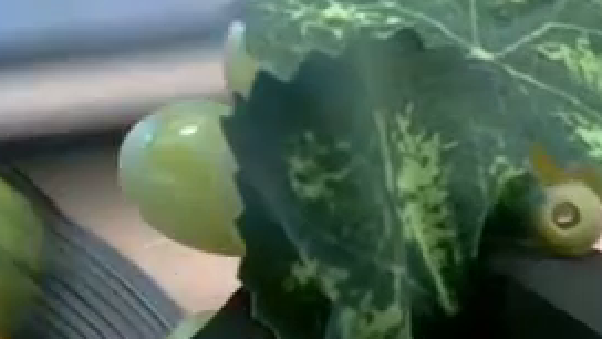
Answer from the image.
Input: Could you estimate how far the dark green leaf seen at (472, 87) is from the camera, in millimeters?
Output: 77 mm
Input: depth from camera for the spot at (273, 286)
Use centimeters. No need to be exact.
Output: 7 cm
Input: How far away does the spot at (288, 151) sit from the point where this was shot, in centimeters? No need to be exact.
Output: 7 cm
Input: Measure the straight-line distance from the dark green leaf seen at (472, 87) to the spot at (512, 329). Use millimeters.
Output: 26 mm
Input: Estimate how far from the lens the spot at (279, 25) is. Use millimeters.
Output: 79 mm
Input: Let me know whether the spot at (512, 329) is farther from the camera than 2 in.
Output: Yes
